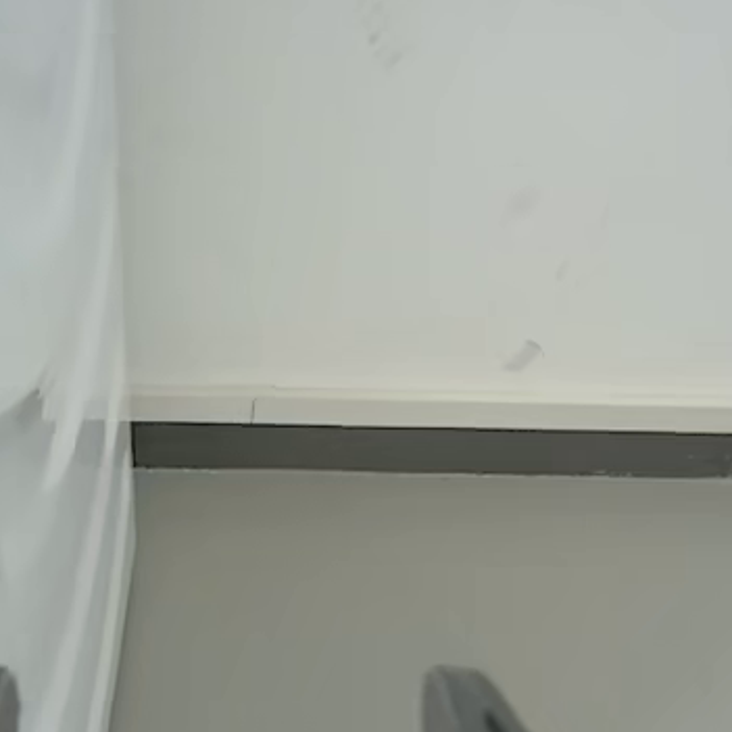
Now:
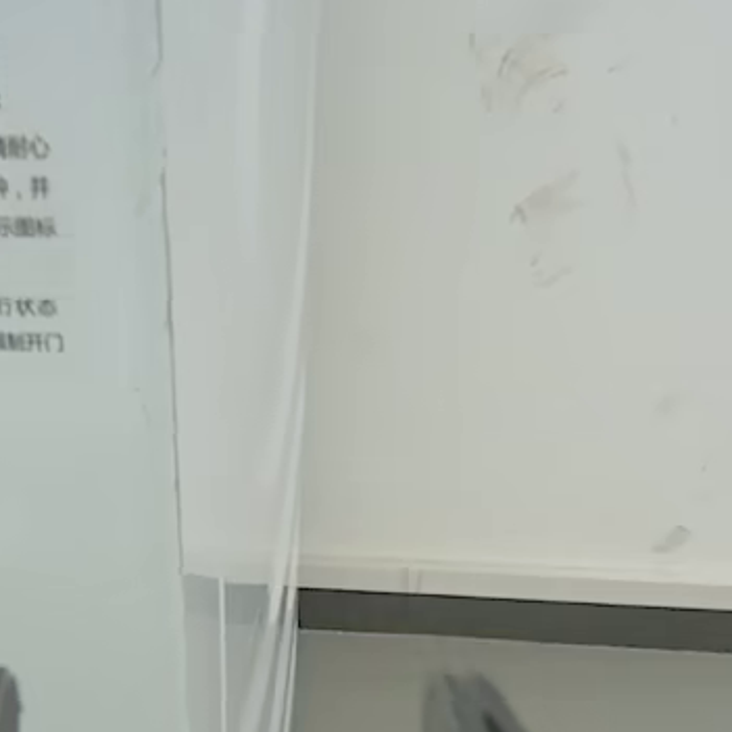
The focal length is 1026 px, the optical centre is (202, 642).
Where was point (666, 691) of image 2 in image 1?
[516, 517]
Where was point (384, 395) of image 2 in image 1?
[215, 196]
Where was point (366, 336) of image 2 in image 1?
[190, 127]
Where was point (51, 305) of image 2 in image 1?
out of view
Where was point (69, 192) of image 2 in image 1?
out of view
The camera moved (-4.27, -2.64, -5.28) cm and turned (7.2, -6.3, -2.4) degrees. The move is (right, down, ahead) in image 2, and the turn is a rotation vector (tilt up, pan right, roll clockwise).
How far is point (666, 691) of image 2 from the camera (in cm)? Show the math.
Same point in image 1: (516, 517)
Lens distortion: small
Corrected for the turn = (516, 517) rotated by (-7.2, 6.3, 2.4) degrees = (644, 660)
Shift in y = 660 - 691 = -31 px
Pixels from centre = 660 - 642 = 18 px
Depth = (focal length × move down - pixels from centre × move ahead) / shift = (1026 × (-2.64) - 18 × (-5.28)) / (-31) = (-2708.64 - (-95.04)) / (-31) = -2613.6 / (-31) = 84.3 cm
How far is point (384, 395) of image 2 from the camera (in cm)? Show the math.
Same point in image 1: (215, 196)
Lens distortion: small
Corrected for the turn = (215, 196) rotated by (-7.2, 6.3, 2.4) degrees = (341, 342)
Shift in y = 342 - 395 = -53 px
Pixels from centre = 342 - 642 = -300 px
Depth = (focal length × move down - pixels from centre × move ahead) / shift = (1026 × (-2.64) - (-300) × (-5.28)) / (-53) = (-2708.64 - 1584) / (-53) = -4292.64 / (-53) = 81.0 cm
